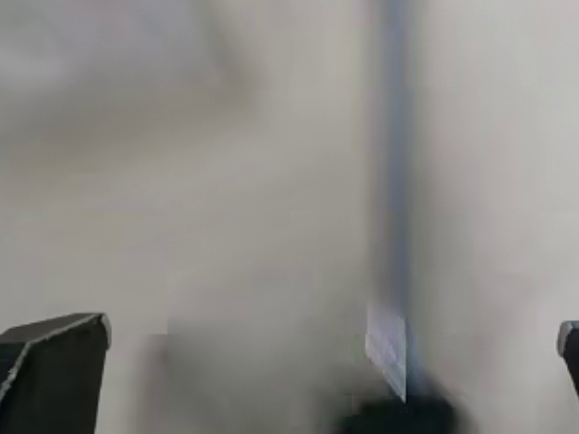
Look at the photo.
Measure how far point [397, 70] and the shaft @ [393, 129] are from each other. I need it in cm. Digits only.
1.2
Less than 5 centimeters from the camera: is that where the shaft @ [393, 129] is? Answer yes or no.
No
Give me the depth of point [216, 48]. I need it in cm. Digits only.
13.0
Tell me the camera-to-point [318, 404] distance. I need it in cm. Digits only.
10.5
